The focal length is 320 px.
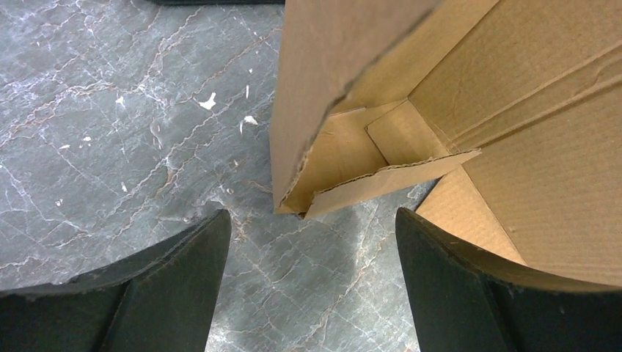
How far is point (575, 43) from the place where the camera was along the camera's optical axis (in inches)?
4.28

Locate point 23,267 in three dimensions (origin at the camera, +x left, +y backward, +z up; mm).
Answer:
(139, -150, -43)

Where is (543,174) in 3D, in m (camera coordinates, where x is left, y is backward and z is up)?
(-0.106, -0.147, 0.001)

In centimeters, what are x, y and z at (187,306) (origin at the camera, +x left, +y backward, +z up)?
(4.0, -9.8, -4.0)

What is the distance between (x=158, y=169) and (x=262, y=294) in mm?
87

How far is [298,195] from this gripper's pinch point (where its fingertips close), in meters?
0.031

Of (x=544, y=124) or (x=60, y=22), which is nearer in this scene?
(x=544, y=124)

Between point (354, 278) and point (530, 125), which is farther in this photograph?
point (354, 278)

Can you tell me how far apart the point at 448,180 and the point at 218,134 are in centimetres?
14.0

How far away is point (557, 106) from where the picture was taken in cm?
12.5

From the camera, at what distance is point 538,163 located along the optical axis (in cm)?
14.6

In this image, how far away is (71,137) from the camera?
0.534 feet

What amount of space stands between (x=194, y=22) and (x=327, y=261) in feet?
0.520

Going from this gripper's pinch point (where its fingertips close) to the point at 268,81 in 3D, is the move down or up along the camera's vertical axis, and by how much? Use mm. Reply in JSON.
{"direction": "up", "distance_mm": 75}

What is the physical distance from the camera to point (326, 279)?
17.5 cm

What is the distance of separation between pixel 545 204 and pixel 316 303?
5.00 inches

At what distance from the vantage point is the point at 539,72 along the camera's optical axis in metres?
0.124

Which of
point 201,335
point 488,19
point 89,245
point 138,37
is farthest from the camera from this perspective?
point 138,37

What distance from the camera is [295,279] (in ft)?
0.565

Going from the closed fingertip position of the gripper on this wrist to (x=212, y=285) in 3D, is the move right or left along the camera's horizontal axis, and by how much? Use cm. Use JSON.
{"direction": "left", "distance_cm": 3.8}

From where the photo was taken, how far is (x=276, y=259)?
172mm

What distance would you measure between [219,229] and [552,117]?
0.144 m

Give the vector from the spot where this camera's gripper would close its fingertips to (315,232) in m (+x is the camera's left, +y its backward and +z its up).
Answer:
(-0.002, -0.029, -0.012)

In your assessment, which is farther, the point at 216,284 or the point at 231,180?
the point at 231,180

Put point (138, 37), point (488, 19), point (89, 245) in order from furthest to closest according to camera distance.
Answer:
point (138, 37) → point (89, 245) → point (488, 19)

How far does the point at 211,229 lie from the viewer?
121 mm

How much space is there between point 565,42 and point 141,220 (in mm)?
199
